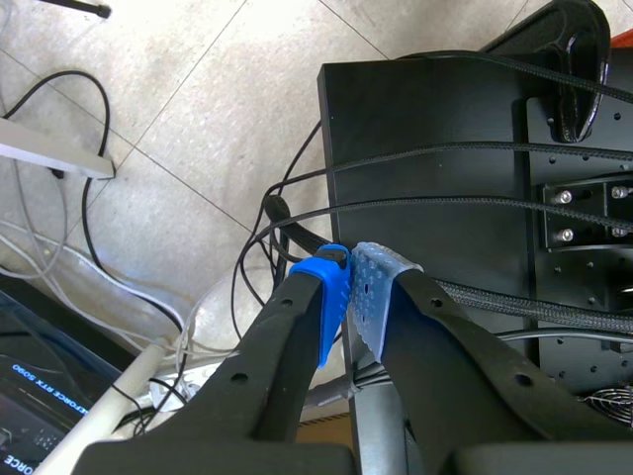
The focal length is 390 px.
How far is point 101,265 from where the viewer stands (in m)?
0.755

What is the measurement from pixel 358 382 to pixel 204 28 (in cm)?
72.6

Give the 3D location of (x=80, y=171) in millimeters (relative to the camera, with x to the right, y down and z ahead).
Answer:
(-401, -124, 646)

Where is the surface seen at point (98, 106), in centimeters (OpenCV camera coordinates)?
(-41.7, -26.3, 72.6)

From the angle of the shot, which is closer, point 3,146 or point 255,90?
point 3,146

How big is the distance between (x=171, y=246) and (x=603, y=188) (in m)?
0.697

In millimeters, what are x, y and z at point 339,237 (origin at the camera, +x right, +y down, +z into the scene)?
(15, -6, 295)

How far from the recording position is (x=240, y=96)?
756 mm

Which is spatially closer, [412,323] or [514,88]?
[412,323]

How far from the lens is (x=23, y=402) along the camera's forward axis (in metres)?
0.660

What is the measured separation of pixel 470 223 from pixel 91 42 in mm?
767

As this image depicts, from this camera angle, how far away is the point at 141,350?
760mm

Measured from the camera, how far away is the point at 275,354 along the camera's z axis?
0.239 feet

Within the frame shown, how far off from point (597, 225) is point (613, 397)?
15.7 cm

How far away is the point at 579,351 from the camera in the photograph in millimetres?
334

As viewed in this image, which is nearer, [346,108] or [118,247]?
[346,108]

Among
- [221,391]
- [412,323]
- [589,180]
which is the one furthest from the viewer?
[589,180]

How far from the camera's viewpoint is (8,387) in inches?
25.87

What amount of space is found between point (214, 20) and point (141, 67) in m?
0.164

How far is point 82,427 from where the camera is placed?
17.61 inches

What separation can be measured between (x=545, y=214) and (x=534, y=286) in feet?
0.205

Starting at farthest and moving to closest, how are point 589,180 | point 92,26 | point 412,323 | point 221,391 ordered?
1. point 92,26
2. point 589,180
3. point 412,323
4. point 221,391

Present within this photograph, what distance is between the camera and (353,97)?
0.934ft
